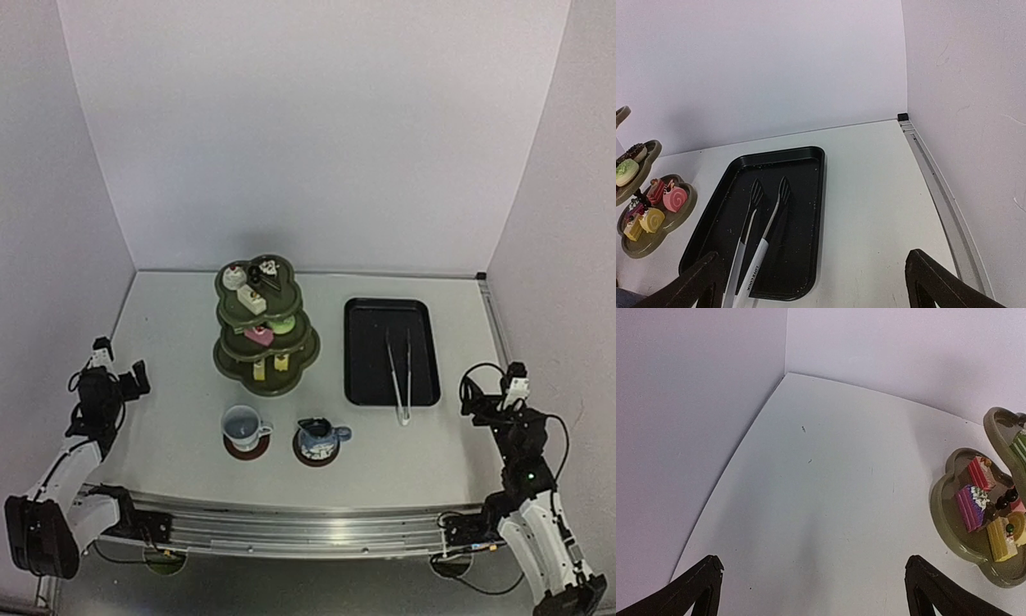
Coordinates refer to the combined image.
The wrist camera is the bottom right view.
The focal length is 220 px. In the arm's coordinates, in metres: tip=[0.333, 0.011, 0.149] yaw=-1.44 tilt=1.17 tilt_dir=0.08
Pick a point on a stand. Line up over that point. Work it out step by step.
Stand: pixel (939, 513)
Where the gripper would land: (797, 598)
Offset right in the image ≈ 0.199 m
Offset up in the image ≈ 0.102 m
Image right, in the arm's axes = (cos(yaw), sin(yaw)) = (cos(-1.44), sin(-1.44)) = (0.130, -0.991)
Image up, in the arm's axes = (-sin(yaw), cos(yaw)) = (0.991, 0.130)
Move = offset right × image right + offset up × image up = 0.199 × (0.130, -0.991) + 0.102 × (0.991, 0.130) = (0.127, -0.184) m
New position = tip + move = (0.333, 0.011) + (0.127, -0.184) = (0.460, -0.173) m
Length of the move = √(0.127² + (-0.184)²) = 0.224 m
Lined up to begin with (within 0.02 m)? 0.224 ≥ 0.02, so no
